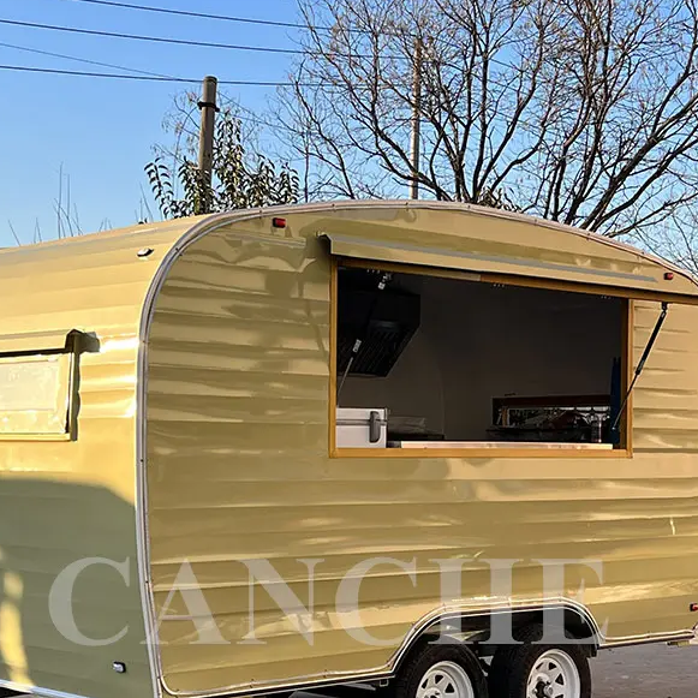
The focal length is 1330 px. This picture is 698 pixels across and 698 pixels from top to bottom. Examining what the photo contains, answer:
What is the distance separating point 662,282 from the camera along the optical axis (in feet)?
28.7

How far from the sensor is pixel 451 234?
7649mm

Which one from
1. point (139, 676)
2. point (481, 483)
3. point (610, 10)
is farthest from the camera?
point (610, 10)

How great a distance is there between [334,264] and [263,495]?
1299mm

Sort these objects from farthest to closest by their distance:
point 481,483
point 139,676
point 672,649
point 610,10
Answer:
point 610,10 → point 672,649 → point 481,483 → point 139,676

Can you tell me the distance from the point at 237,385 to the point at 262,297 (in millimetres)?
477

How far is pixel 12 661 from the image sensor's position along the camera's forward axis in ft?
21.9

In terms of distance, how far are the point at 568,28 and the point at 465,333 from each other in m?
9.58

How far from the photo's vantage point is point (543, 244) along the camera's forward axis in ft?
26.7

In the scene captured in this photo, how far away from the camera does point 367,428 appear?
7256 millimetres

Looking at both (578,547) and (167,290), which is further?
(578,547)

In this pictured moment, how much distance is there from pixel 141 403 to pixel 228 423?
54 cm

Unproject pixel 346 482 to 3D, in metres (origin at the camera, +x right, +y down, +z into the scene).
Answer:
(-0.01, 0.70, 6.96)

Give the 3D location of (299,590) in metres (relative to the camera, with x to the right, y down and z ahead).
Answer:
(-0.25, 1.22, 6.71)

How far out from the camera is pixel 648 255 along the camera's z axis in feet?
28.5

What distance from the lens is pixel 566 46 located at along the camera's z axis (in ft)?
61.7

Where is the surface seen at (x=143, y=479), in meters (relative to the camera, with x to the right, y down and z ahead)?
(-0.94, 0.60, 6.08)

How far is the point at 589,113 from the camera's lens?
18.9 metres

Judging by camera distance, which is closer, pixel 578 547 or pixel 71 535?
pixel 71 535

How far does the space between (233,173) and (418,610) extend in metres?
7.42

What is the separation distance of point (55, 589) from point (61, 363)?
1095mm

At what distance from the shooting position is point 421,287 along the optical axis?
31.8 feet

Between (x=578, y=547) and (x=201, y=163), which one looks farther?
(x=201, y=163)
